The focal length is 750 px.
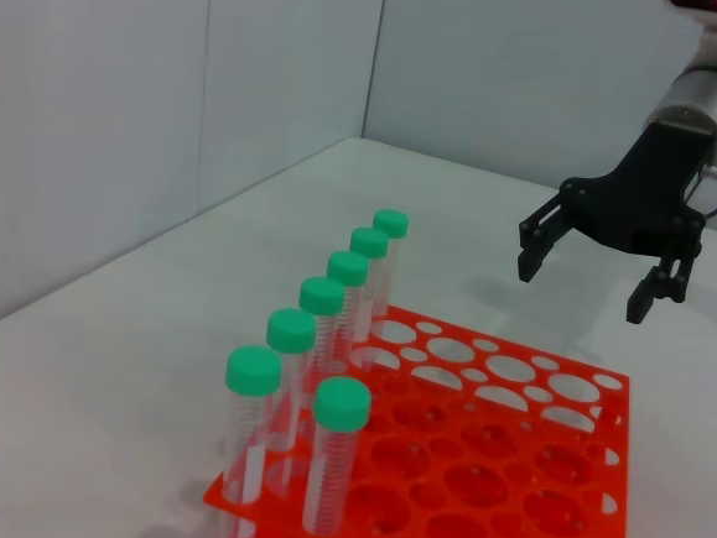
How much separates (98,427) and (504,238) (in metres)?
0.454

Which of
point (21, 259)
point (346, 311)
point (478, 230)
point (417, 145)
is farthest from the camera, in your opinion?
point (417, 145)

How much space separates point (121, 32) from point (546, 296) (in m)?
0.390

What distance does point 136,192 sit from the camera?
1.902ft

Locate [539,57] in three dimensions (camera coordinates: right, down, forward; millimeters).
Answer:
(204, -239, 861)

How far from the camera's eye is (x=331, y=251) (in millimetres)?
651

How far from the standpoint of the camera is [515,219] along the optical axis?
793 mm

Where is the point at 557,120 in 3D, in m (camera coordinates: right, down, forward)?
(0.230, -0.172, 0.879)

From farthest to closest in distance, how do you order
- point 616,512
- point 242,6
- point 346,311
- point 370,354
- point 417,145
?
1. point 417,145
2. point 242,6
3. point 370,354
4. point 346,311
5. point 616,512

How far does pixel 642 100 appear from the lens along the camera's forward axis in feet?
2.762

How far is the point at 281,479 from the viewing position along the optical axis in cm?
32.4

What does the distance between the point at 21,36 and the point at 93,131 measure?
3.49 inches

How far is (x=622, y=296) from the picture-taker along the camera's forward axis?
66.8 centimetres

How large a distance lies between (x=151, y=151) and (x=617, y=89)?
529 millimetres

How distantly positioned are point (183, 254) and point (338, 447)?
0.355m

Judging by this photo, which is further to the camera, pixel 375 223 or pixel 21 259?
pixel 21 259

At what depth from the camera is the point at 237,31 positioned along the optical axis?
0.636m

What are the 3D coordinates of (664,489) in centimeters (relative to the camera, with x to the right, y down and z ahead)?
(17.9, 12.9, 44.5)

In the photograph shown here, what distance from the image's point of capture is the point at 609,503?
0.364 meters

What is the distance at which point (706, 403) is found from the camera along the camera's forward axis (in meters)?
0.534

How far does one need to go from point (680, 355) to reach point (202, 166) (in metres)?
0.418

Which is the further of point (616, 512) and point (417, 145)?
point (417, 145)

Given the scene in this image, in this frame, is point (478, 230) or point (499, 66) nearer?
point (478, 230)
